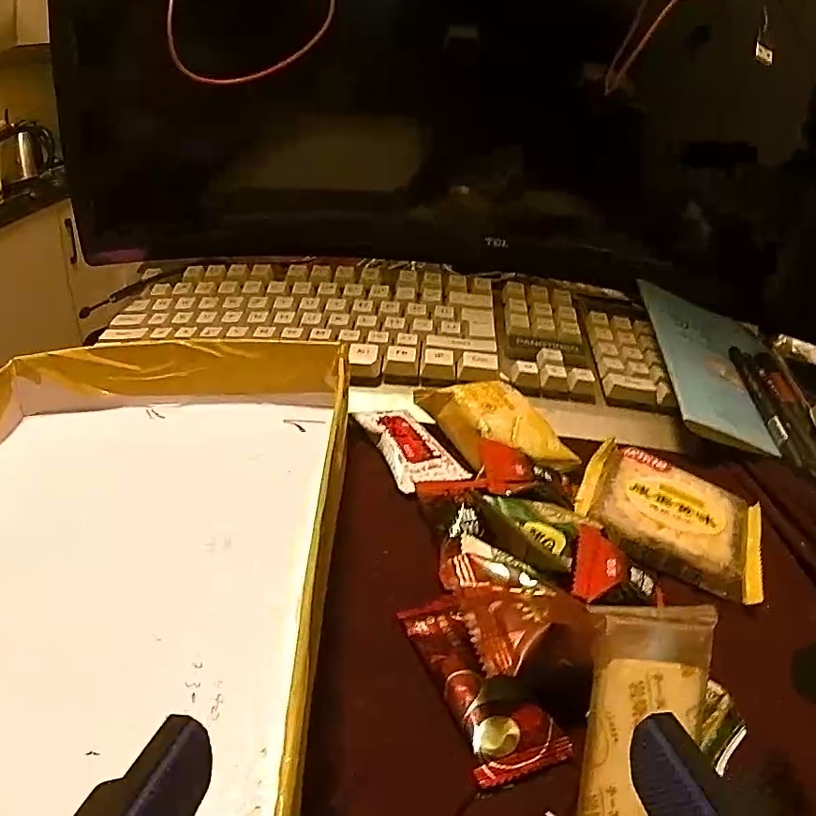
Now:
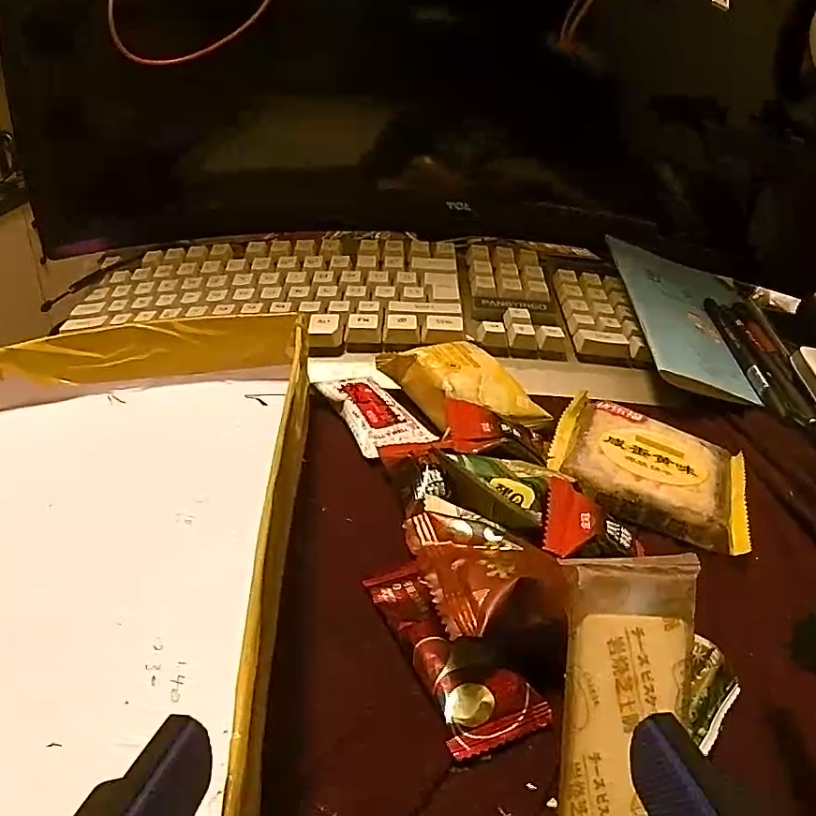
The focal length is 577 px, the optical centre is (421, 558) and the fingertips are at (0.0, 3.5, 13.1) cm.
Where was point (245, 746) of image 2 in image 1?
[292, 767]
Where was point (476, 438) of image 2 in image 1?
[510, 480]
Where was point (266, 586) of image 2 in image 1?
[311, 614]
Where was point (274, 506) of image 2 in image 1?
[319, 535]
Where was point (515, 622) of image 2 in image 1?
[544, 663]
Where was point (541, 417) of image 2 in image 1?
[570, 460]
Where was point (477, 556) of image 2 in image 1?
[513, 600]
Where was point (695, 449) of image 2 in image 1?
[715, 498]
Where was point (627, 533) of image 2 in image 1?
[648, 580]
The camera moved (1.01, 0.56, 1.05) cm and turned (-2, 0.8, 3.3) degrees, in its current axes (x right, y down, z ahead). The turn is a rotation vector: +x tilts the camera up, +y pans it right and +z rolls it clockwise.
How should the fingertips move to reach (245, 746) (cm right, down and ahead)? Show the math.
Match in image 1: (292, 767)
Lens distortion: too large to triangulate
Estimated depth: about 12.2 cm
Right of the camera: about -4.0 cm
Down from the camera: about 4.3 cm
From the fingertips = (right, down, depth) - fingertips = (-4.0, 4.3, 12.2) - (0.0, 3.5, 13.1) = (-4.0, 0.8, -0.9) cm
Between the fingers? maybe
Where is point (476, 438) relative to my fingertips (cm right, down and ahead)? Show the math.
Match in image 1: (510, 480)
Lens distortion: small
With the camera's turn undone = (510, 480) rotated by (2, -0.8, -3.3) degrees = (497, 455)
Disparity in x = 497 - 476 = 21 px
Pixels from centre = 497 - 421 = 76 px
Depth = (focal length * move right - pixels from centre * move ahead) / disparity = (577 * 1.01 - 76 * 1.05) / 21 = (582.77 - 79.8) / 21 = 502.97 / 21 = 24.0 cm
Right of the camera = (x - centre x) * depth / focal length = (476 - 421) * 24.0 / 577 = 2.3 cm
Down from the camera = (y - centre y) * depth / focal length = (438 - 558) * 24.0 / 577 = -5.0 cm
From the fingertips = (right, down, depth) - fingertips = (2.3, -5.0, 24.0) - (0.0, 3.5, 13.1) = (2.3, -8.5, 10.9) cm
Between the fingers? no
